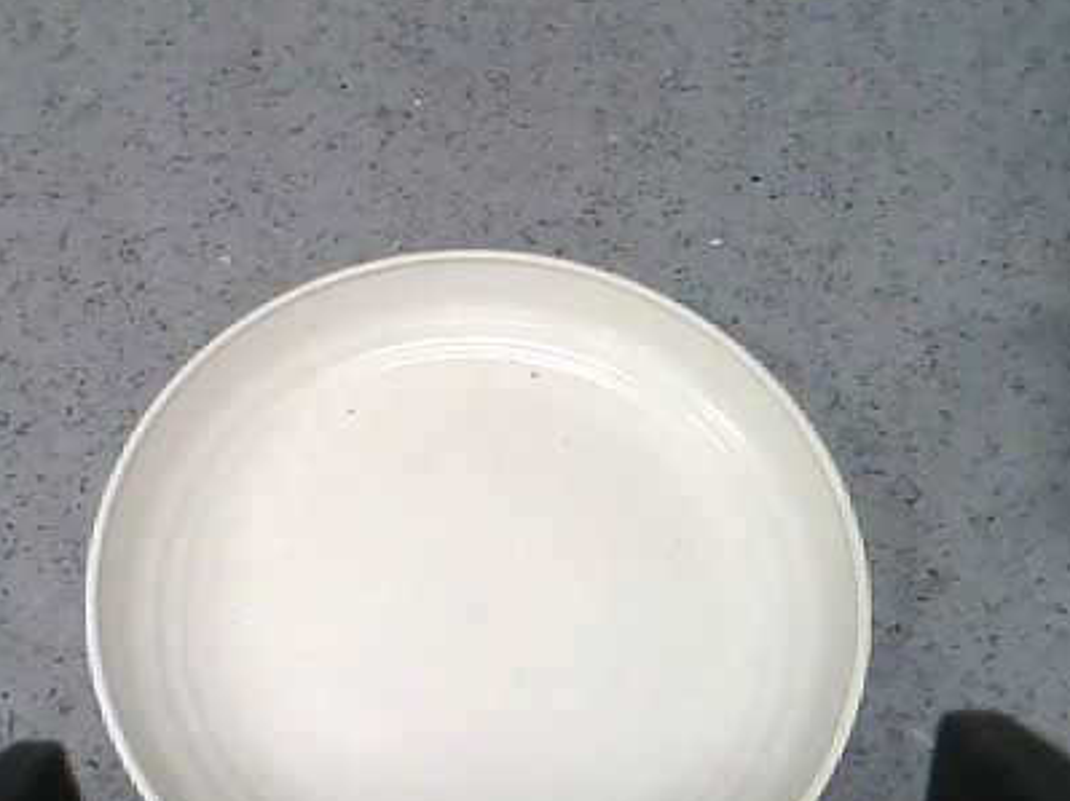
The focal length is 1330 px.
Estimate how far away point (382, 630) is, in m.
0.342
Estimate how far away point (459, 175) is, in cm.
42.8
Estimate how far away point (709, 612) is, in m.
0.348
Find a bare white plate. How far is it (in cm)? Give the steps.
Location: (481, 598)
Edges: (89, 613), (867, 613)
Size in the image = 867 - 89 = 778 px
Real size ≈ 19.0 cm
Distance = focal length · real size / size in the image = 1330 · 19.0 / 778 = 32.5 cm
